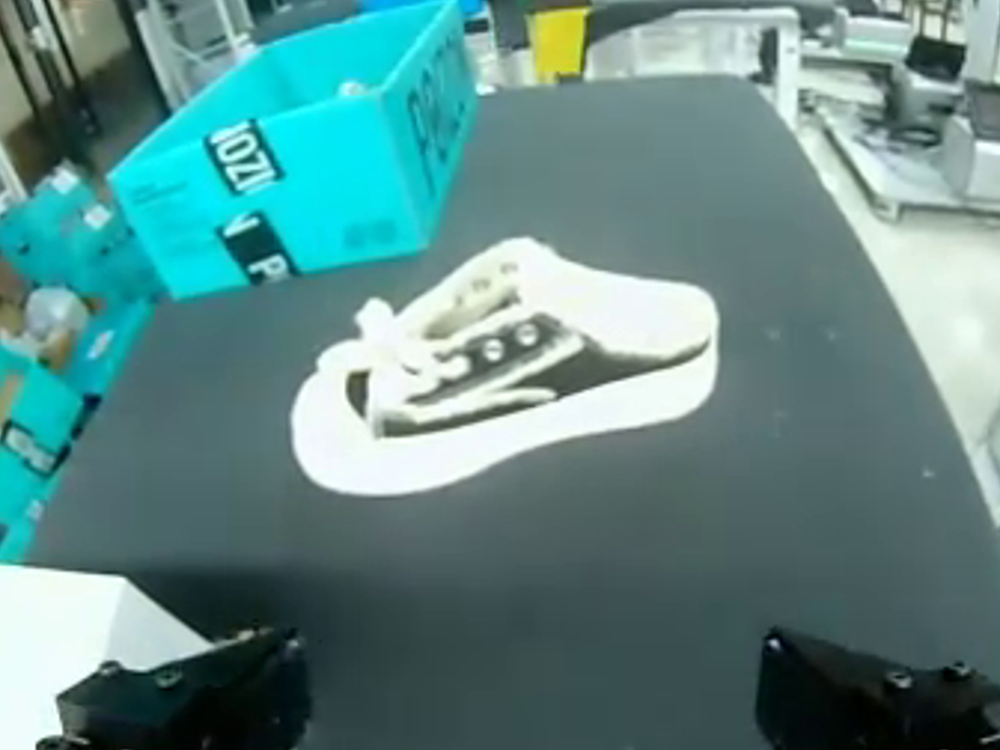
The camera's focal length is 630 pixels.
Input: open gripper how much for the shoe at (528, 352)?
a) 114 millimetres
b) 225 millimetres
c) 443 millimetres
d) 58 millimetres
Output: a
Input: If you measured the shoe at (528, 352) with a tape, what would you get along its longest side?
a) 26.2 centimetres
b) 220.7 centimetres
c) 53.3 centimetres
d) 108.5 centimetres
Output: a
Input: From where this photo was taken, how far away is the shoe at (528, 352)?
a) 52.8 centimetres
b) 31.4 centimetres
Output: b
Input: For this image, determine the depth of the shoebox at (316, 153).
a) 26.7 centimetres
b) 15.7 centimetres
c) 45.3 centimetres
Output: c
